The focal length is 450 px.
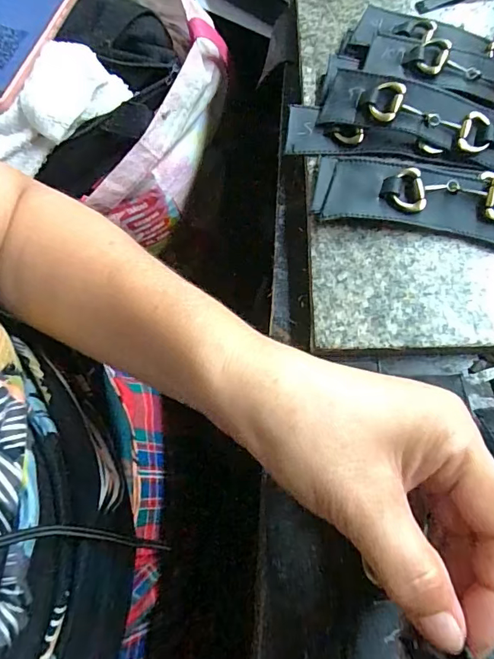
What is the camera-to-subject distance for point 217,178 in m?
0.475

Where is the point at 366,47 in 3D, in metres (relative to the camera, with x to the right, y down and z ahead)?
(0.079, -0.186, 0.272)

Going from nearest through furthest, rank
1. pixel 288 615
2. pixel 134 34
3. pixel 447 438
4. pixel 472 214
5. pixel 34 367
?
pixel 447 438, pixel 288 615, pixel 472 214, pixel 34 367, pixel 134 34

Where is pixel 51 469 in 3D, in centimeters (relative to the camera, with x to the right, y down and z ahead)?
(-10.8, 7.6, 27.1)

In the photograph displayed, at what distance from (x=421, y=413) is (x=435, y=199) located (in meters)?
0.145

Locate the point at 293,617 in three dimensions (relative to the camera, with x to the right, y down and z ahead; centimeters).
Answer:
(2.2, 13.0, 22.0)

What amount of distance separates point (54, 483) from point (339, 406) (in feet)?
0.606

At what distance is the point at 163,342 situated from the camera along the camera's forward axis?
20.3 cm

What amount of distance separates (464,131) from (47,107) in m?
0.311

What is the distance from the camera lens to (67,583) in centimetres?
25.9

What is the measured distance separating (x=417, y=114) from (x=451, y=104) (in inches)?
0.91

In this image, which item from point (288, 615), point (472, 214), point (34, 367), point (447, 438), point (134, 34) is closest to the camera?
point (447, 438)

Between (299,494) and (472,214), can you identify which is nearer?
(299,494)

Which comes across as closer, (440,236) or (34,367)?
(440,236)

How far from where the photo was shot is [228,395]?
6.83 inches

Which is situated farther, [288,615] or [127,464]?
[127,464]

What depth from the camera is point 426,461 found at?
6.20 inches

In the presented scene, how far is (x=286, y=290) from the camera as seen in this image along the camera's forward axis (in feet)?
0.880

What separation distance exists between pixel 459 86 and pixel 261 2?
61.7cm

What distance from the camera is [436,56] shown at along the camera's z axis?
0.258 metres

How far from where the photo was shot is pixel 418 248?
24.8cm

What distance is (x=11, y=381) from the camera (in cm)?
24.7

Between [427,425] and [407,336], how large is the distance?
8.8 centimetres
